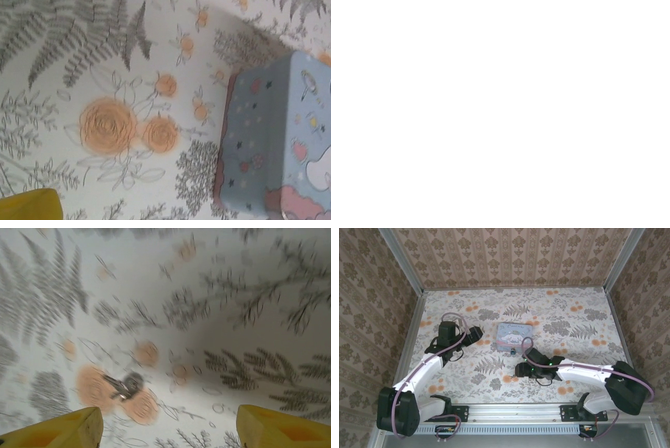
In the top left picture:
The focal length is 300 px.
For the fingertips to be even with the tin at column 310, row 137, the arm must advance 11 centimeters.
